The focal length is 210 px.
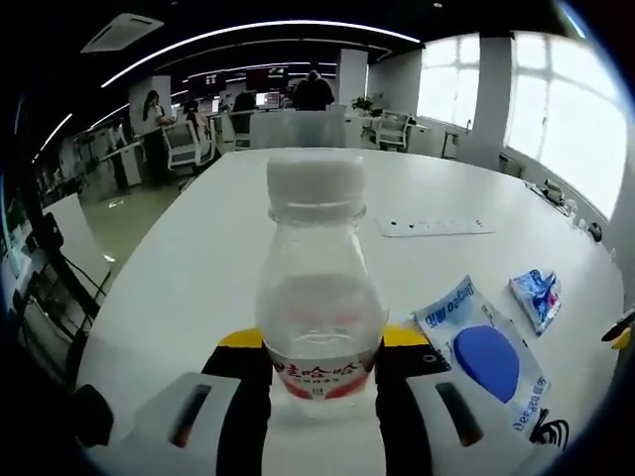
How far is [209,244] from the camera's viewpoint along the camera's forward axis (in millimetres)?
296

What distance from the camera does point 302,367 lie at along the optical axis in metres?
0.073

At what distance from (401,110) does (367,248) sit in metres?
5.064

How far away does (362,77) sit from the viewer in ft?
14.181

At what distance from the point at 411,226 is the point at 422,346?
30.5 cm

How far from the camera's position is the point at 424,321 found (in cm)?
18.4

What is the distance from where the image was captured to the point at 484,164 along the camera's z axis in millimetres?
1118

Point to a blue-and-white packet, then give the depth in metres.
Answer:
(446, 312), 0.189 metres

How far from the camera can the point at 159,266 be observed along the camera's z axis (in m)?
0.247

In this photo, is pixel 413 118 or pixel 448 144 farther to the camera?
pixel 413 118

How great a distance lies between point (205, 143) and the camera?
2021 millimetres

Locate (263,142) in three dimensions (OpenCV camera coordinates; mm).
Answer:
(-263, -409, 826)

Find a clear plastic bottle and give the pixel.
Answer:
(318, 268)

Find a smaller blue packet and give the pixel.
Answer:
(537, 296)

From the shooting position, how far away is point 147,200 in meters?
2.081

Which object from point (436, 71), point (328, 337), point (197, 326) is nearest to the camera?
point (328, 337)

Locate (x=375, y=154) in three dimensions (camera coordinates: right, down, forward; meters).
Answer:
(0.203, -0.321, 0.762)

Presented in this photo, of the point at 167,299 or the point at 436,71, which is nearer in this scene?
the point at 167,299

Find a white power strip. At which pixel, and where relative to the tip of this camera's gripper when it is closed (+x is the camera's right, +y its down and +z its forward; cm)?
[435,226], offset (21.4, -6.8, 23.5)

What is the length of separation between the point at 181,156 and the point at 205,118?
65.5 centimetres

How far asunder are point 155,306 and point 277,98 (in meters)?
3.291
